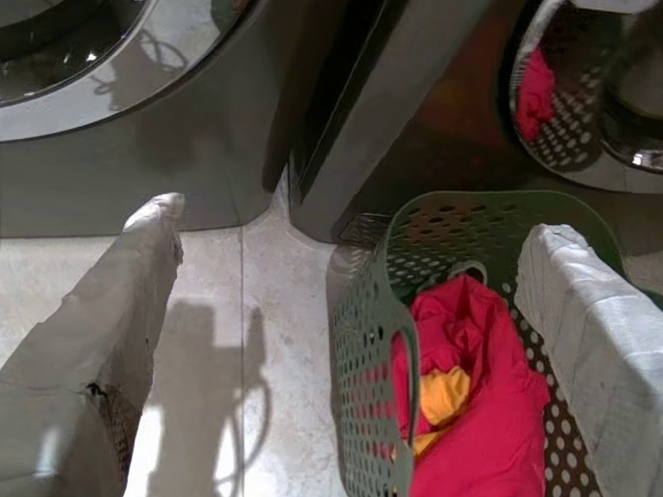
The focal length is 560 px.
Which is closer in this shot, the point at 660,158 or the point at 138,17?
the point at 138,17

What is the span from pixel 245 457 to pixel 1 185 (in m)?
0.474

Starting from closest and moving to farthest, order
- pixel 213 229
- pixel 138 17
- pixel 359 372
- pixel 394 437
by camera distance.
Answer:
pixel 138 17
pixel 394 437
pixel 359 372
pixel 213 229

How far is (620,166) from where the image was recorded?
65.4 cm

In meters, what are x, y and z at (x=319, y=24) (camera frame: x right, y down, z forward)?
(-0.012, -0.195, 0.488)

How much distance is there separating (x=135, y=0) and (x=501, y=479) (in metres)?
0.636

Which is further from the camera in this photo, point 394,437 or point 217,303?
point 217,303

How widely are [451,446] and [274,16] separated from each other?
51.9 centimetres

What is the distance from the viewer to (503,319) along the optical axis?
713 mm

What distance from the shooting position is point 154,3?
0.404 meters

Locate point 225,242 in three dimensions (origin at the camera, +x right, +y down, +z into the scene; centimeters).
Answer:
(-17.0, -1.2, 87.4)

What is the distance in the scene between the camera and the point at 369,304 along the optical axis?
62.3 cm

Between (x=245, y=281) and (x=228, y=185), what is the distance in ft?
0.621

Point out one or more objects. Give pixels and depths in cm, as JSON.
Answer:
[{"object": "basket", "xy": [369, 361], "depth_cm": 62.9}]

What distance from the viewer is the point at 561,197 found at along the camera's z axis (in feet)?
2.148

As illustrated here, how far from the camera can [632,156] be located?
0.635 metres

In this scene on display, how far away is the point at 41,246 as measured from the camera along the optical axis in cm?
80.3

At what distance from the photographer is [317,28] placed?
1.615 feet
